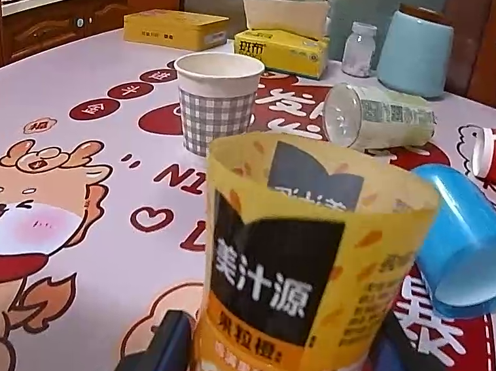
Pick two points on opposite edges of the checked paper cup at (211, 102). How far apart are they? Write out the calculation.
Physical span ≈ 6.1 cm
Edge pixels: (179, 106), (256, 97)
Span in pixels = sqrt((256 - 179)^2 + (106 - 97)^2) = 78 px
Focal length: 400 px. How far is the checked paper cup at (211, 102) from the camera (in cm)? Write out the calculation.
Depth = focal length * physical span / span in pixels = 400 * 6.1 / 78 = 31.3 cm
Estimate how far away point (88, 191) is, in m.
0.288
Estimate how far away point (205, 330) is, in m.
0.101
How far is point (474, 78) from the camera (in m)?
0.635
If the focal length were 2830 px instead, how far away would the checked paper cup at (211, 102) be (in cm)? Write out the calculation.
Depth = focal length * physical span / span in pixels = 2830 * 6.1 / 78 = 221.3 cm
